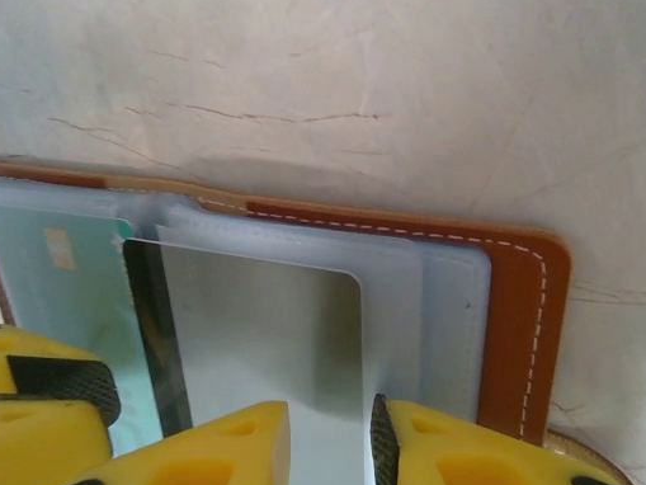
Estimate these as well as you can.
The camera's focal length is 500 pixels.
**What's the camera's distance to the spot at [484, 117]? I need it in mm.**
78 mm

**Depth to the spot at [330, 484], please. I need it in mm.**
111 mm

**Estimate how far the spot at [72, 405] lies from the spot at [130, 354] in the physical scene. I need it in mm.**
32 mm

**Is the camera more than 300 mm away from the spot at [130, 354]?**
no

